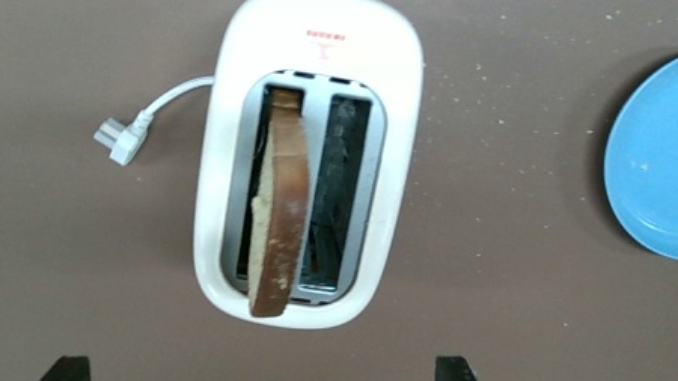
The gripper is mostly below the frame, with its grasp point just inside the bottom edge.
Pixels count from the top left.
Current distance from fingertips to the white toaster @ [320, 44], in m?
0.219 m away.
